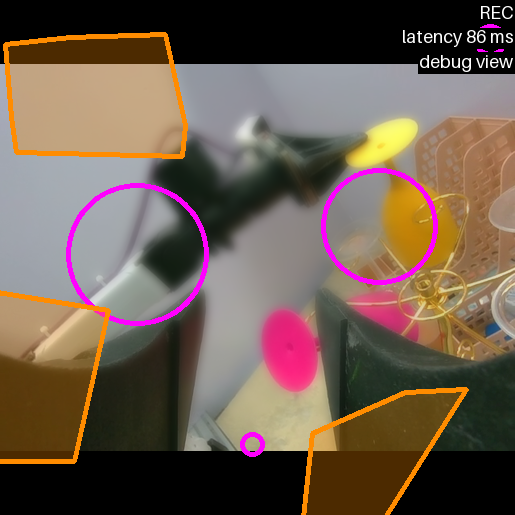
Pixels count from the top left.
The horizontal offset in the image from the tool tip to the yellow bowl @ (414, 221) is 172mm to the right.
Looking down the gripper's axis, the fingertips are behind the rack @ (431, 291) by 64mm.
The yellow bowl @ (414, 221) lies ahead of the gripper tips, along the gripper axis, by 175mm.
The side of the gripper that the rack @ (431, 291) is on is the right.
